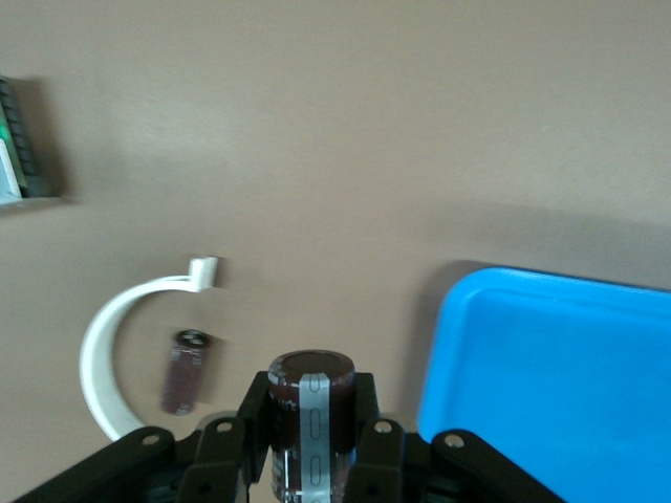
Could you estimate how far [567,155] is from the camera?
28.7cm

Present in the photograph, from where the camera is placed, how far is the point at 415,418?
333 mm

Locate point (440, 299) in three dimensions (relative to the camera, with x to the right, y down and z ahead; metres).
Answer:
(0.079, 0.033, 0.313)

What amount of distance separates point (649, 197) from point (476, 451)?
0.906ft

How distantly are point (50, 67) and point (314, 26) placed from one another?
202 millimetres

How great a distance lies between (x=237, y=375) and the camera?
0.339 m

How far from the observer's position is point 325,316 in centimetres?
32.3

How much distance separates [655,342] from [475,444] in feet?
0.924

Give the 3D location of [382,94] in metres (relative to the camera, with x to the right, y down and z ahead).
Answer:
(0.031, -0.115, 0.290)

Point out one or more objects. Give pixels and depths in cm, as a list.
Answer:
- dark brown capacitor (310,403): 12.9 cm
- smaller capacitor (186,371): 31.3 cm

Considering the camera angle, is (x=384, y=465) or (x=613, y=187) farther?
(x=613, y=187)

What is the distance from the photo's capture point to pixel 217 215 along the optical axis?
31.6cm

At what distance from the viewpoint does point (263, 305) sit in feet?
1.070

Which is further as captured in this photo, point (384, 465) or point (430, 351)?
point (430, 351)

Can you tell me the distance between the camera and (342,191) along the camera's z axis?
0.999ft

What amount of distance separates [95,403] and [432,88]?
1.171 feet

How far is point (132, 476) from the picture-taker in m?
0.098

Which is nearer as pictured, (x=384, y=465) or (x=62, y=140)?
(x=384, y=465)
